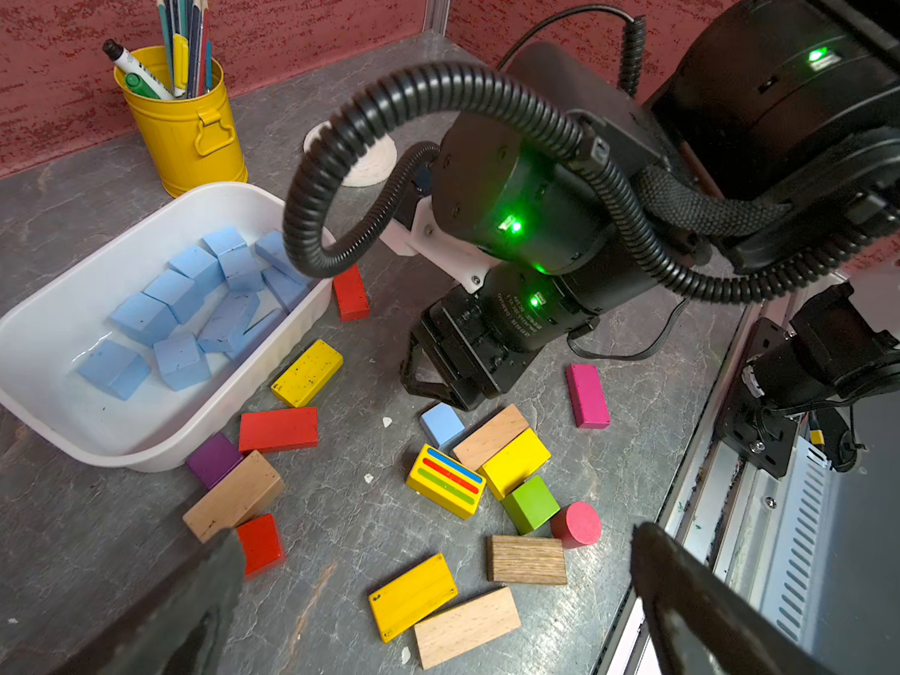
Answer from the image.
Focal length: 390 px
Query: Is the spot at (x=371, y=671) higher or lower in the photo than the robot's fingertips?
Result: lower
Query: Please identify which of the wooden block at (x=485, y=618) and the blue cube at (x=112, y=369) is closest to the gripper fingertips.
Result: the wooden block
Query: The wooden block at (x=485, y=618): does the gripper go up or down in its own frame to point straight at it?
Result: down
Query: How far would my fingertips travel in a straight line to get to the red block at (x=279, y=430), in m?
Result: 0.264 metres
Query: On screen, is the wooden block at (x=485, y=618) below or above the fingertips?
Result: below
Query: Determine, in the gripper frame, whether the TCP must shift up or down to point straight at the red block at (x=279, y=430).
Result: down
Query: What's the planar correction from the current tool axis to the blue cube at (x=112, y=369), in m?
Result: left 0.255 metres, down 0.084 metres
